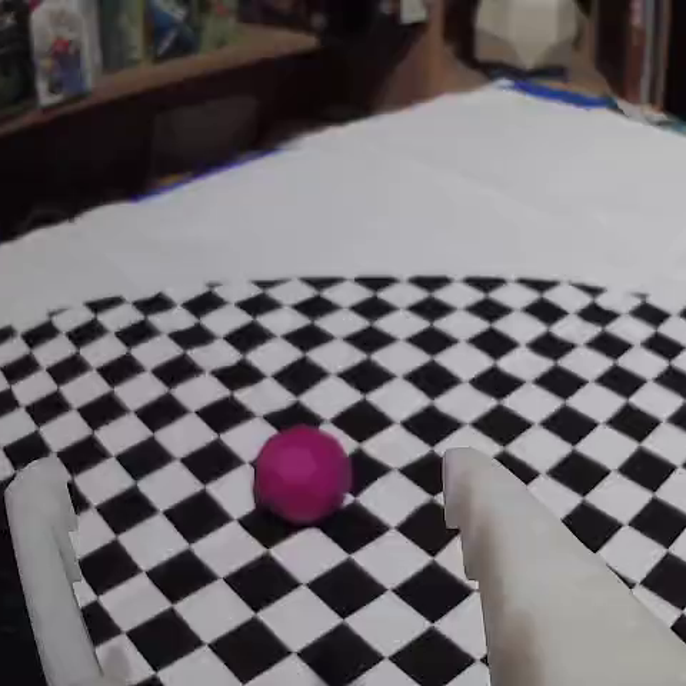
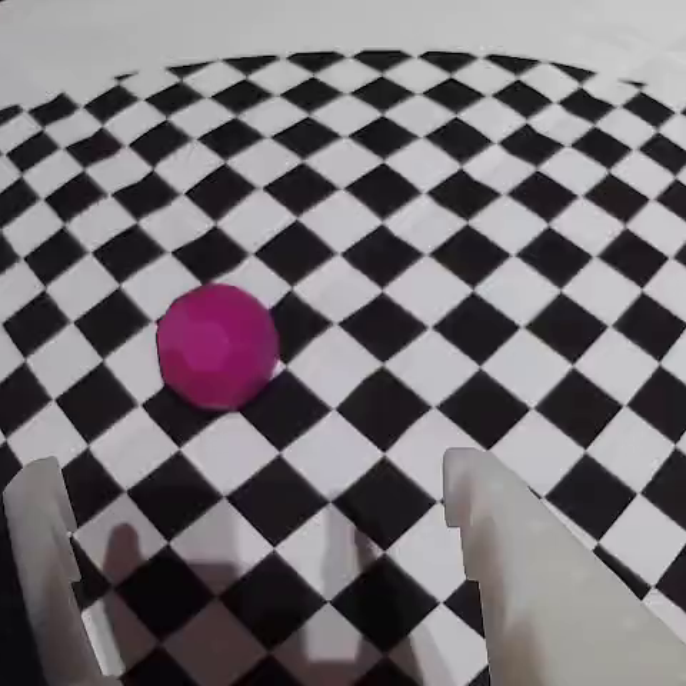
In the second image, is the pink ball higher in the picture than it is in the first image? yes
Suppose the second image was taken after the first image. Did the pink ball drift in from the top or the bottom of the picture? the bottom
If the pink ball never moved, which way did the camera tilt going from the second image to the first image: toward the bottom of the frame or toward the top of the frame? toward the top of the frame
